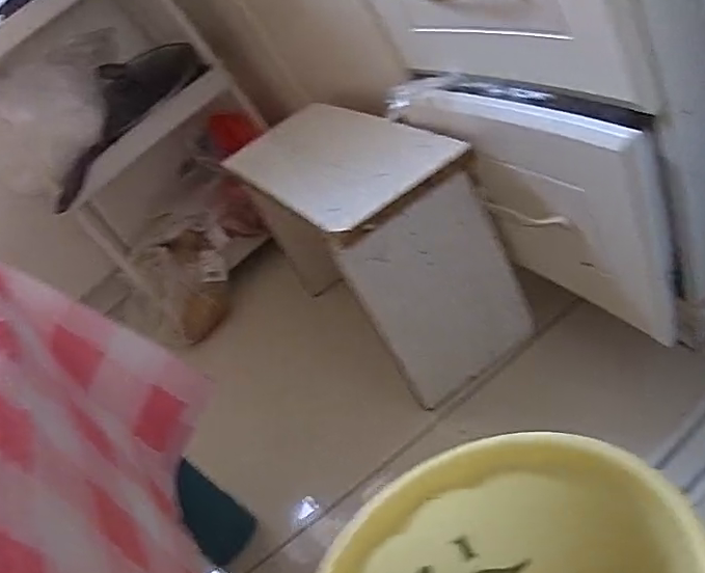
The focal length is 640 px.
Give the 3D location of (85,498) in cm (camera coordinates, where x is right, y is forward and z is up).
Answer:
(-14.4, 31.0, -11.2)

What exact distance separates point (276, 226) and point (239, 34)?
1.177 feet

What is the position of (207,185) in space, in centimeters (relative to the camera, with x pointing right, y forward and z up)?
(-26.5, 118.4, 19.7)

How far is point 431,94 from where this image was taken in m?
0.659

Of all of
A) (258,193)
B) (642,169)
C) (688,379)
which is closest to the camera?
(642,169)

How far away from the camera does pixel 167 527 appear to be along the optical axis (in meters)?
0.430

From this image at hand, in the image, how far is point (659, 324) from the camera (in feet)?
1.833

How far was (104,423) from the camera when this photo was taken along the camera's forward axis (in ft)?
1.571

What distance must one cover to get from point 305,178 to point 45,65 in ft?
1.757

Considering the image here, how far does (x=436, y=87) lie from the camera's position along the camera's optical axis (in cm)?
65.9

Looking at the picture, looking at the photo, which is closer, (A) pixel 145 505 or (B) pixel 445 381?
(A) pixel 145 505

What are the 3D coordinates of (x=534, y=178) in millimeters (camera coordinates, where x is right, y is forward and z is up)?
(173, 589, 109)

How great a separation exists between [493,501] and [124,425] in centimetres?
33.4

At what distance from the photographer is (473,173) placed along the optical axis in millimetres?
677

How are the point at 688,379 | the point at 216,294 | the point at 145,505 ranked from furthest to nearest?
the point at 216,294 → the point at 688,379 → the point at 145,505

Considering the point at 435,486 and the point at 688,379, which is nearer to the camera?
the point at 435,486

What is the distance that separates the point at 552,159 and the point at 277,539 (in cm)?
50.3

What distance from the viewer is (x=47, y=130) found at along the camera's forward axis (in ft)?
2.984

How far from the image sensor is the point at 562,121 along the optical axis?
0.512 meters

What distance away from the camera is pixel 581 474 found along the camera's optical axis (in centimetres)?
32.6

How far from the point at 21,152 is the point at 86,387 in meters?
0.595

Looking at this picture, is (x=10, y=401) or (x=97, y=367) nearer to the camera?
(x=10, y=401)

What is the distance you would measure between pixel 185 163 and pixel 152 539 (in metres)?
0.990
